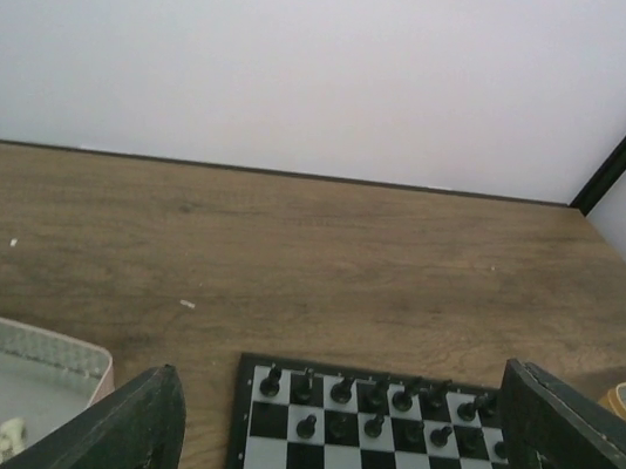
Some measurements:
The separation between the fingertips and the board at (273, 466) measures 308 mm.
In this image, the black pawn at (271, 383) sits on the gripper's left.
Only counting the approach direction, the black pawn at (271, 383) is forward of the fingertip plane by 232 mm.
